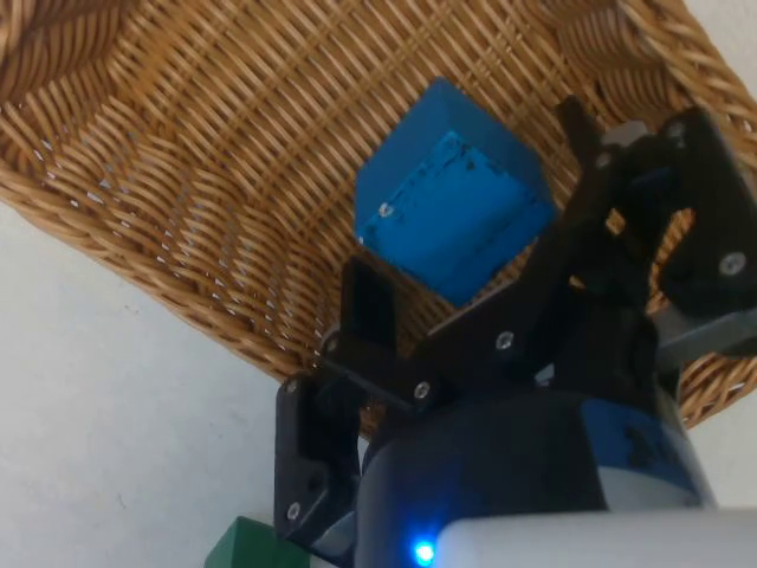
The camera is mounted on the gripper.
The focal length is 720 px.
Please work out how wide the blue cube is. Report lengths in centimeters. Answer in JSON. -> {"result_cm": 6.4}
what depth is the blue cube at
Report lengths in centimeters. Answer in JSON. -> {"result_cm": 23.7}
